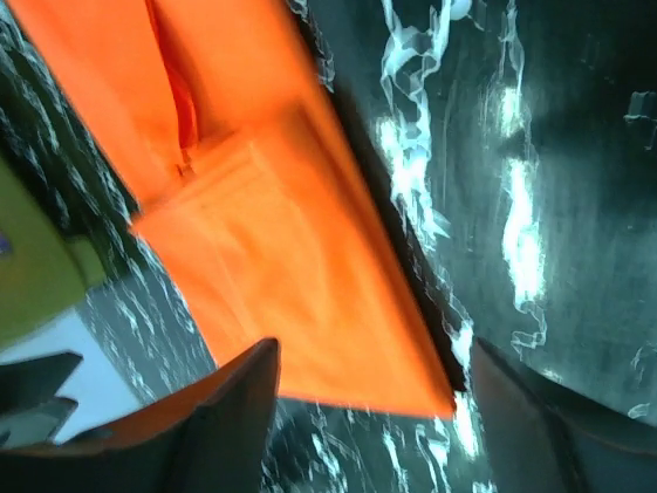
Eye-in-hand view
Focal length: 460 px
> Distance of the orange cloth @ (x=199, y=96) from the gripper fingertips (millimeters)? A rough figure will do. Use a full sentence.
The distance separating the orange cloth from the fingertips is 165 mm.
